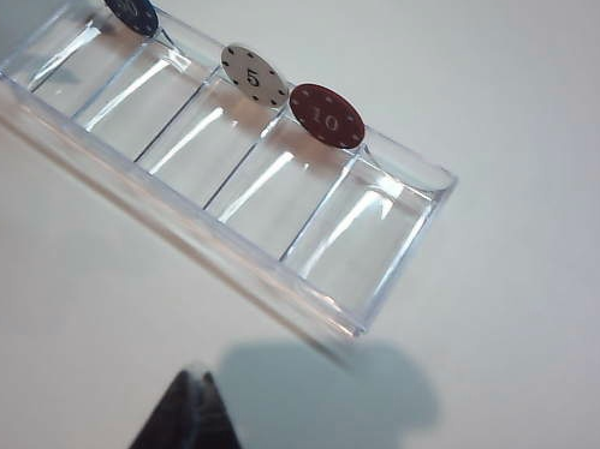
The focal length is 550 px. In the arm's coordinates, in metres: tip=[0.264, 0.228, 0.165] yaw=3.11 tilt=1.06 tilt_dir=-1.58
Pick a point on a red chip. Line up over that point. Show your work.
Red chip: pixel (324, 113)
Going straight down, the gripper lands at: (241, 423)
Error right in the image: about 0.036 m
Error up in the image: about 0.123 m
Image right, in the arm's axes = (cos(yaw), sin(yaw)) = (cos(3.11), sin(3.11)) = (-1.000, 0.032)
Image up, in the arm's axes = (-sin(yaw), cos(yaw)) = (-0.032, -1.000)
Move = error right * image right + error up * image up = 0.036 * (-1.000, 0.032) + 0.123 * (-0.032, -1.000) = (-0.040, -0.122) m
Target = tip + move = (0.264, 0.228) + (-0.040, -0.122) = (0.224, 0.106) m
Length of the move = sqrt((-0.040)^2 + (-0.122)^2) = 0.128 m
Lined up before moving (within 0.02 m)? 0.128 >= 0.02, so no
